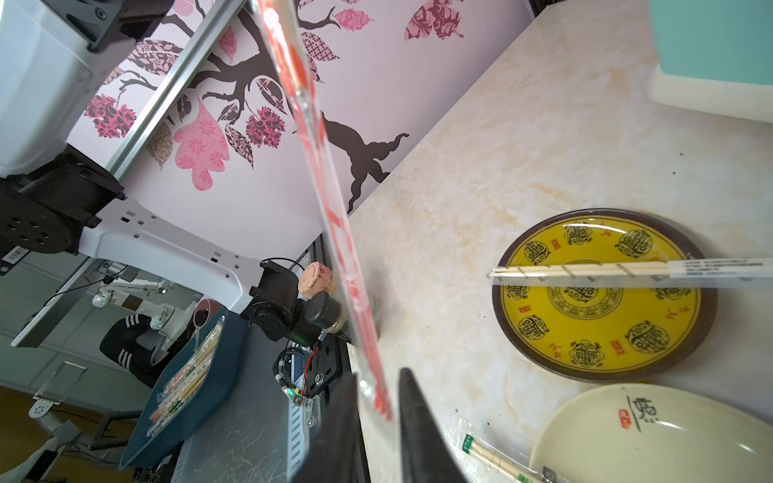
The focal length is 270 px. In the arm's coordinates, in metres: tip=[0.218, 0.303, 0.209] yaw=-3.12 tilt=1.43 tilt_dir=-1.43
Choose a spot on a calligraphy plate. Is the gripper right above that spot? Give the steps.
Calligraphy plate: at (594, 334)
Going straight down, the gripper lands: below the image
Gap right in the image ≈ 0.074 m
Gap up in the image ≈ 0.083 m
Image right, in the arm's axes = (cos(yaw), sin(yaw)) = (cos(-3.12), sin(-3.12)) = (-1.000, -0.022)
Image up, in the arm's axes = (-sin(yaw), cos(yaw)) = (0.022, -1.000)
Move = gap right · image right + gap up · image up = 0.074 · (-1.000, -0.022) + 0.083 · (0.022, -1.000) = (-0.072, -0.085) m
Target = tip + move = (0.218, 0.303) + (-0.072, -0.085) = (0.146, 0.218) m
Length of the move = √((-0.072)² + (-0.085)²) = 0.111 m
Lined up (within 0.02 m)? 0.111 ≥ 0.02, so no
